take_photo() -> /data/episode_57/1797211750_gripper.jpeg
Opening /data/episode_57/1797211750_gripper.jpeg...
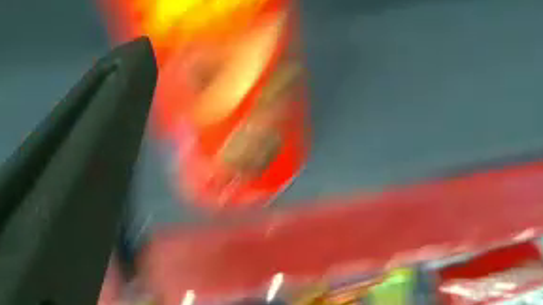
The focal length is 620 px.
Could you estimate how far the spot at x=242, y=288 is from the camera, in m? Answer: 0.304
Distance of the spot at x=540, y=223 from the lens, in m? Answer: 0.303
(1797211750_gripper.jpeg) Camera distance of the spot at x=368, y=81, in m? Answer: 0.345
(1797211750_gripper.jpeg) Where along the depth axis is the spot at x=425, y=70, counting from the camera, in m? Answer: 0.348
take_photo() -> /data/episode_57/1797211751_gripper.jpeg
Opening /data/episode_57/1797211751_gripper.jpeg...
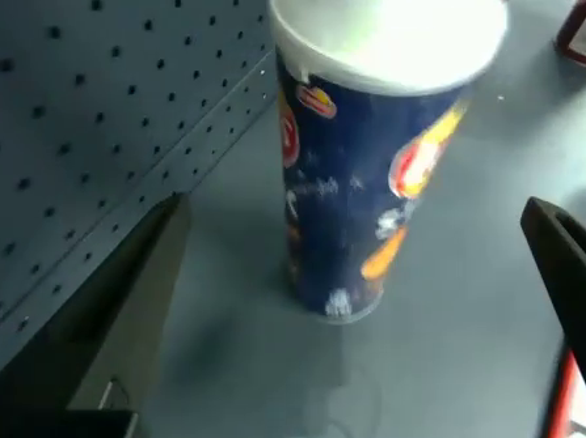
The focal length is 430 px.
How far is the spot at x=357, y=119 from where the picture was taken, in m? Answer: 0.139
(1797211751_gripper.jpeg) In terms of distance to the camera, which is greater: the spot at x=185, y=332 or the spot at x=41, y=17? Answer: spot at x=185, y=332
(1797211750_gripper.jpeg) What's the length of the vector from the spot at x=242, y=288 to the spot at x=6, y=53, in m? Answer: 0.219
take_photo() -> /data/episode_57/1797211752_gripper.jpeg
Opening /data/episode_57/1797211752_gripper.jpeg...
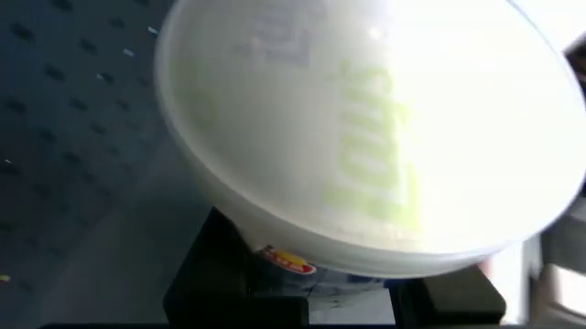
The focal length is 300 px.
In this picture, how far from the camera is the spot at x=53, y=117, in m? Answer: 0.180
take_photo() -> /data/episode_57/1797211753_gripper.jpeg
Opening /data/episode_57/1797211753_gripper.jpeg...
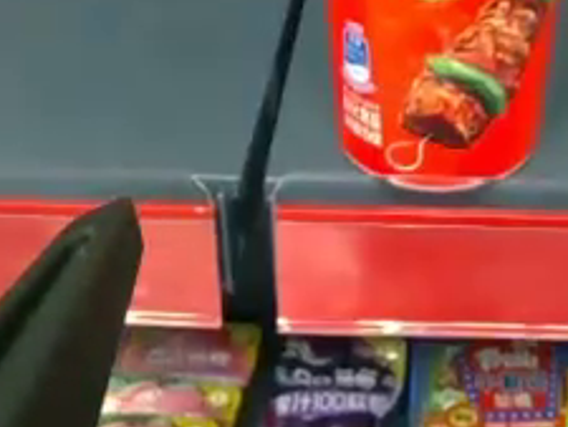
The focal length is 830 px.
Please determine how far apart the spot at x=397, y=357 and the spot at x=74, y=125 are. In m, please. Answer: 0.430
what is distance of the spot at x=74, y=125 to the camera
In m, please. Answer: 0.292
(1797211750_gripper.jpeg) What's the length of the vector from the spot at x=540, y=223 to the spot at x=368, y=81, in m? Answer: 0.118
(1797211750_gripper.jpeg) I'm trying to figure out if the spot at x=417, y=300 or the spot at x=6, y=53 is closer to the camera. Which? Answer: spot at x=6, y=53
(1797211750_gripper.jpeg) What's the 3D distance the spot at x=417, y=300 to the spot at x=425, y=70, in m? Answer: 0.378
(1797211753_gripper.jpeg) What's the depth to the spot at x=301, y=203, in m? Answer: 0.254
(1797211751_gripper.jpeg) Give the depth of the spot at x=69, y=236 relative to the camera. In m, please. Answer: 0.264
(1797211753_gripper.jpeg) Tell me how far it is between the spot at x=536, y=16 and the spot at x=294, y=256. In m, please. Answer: 0.099
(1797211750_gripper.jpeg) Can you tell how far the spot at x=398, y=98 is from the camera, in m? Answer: 0.334
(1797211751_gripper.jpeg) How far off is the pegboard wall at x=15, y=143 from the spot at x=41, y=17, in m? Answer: 0.058
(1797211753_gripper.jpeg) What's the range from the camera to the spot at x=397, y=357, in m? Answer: 0.663
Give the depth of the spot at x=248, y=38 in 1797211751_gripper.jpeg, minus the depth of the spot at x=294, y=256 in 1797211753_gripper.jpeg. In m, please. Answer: 0.089
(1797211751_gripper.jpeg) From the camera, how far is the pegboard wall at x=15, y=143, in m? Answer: 0.212
